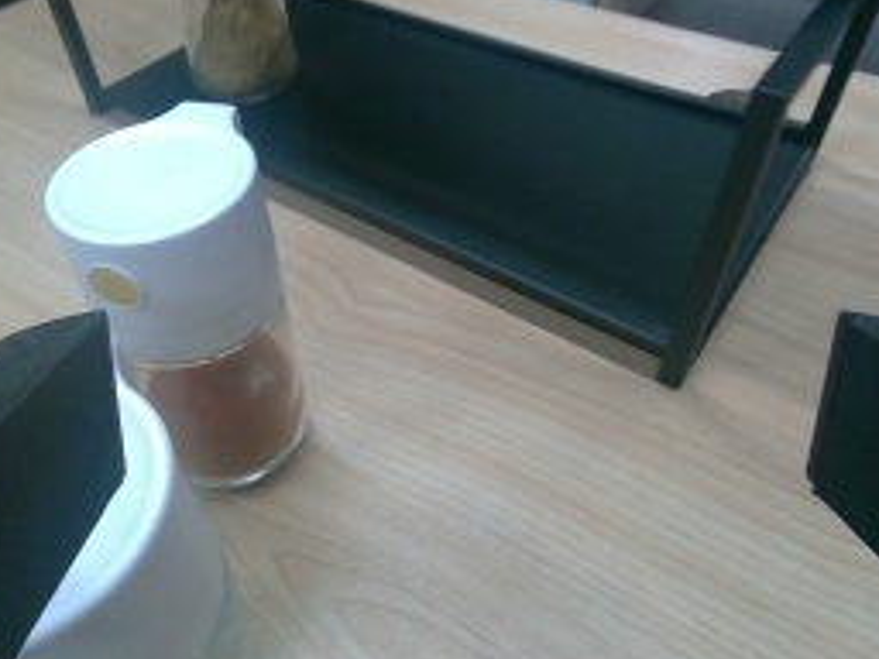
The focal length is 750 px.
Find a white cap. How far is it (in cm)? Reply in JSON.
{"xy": [152, 193], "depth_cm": 23.1}
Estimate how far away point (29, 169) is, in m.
0.518
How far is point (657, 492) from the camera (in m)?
0.305
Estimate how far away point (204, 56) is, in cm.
51.8
